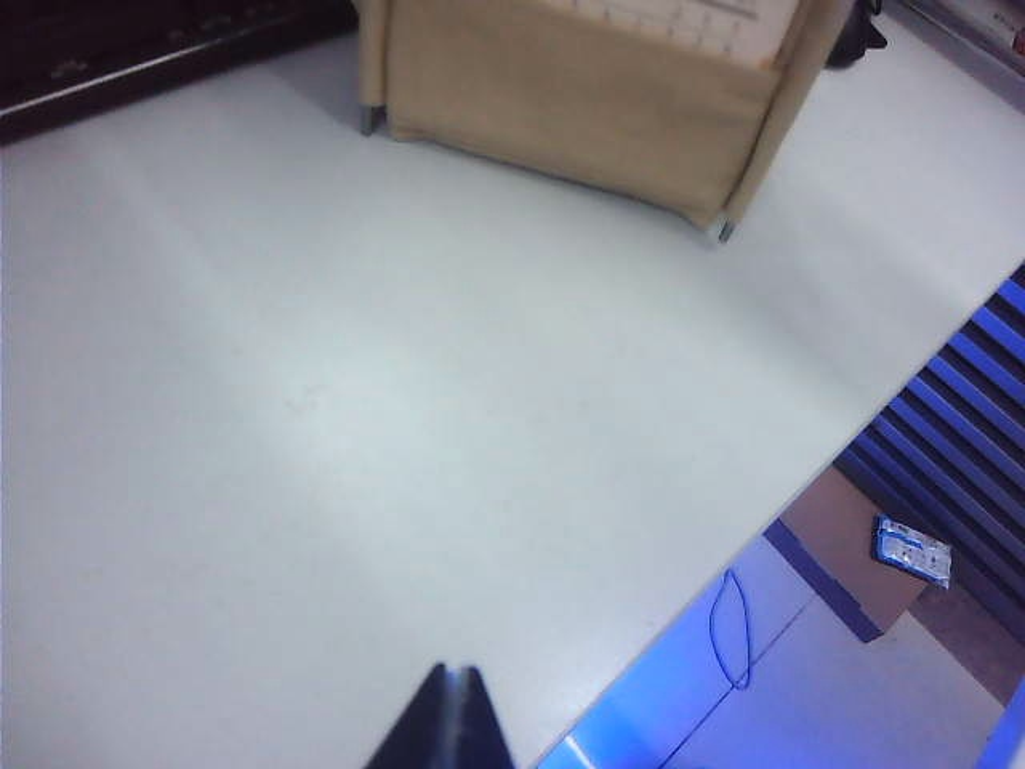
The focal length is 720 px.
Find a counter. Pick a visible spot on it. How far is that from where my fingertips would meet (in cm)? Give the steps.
Where the fingertips would meet: at (455, 677), depth: about 9.5 cm
Counter: at (401, 447), depth: about 27.5 cm
Ahead = object depth - fingertip depth = 27.5 - 9.5 = 18.0 cm
Right of the fingertips: about -3.8 cm
Down from the fingertips: about -1.5 cm
Distance = sqrt(ahead^2 + right^2 + down^2) = sqrt(18.0^2 + (-3.8)^2 + (-1.5)^2) = 18.5 cm
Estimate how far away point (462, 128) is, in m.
0.34
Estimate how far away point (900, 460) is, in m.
1.15
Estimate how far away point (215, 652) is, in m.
0.22
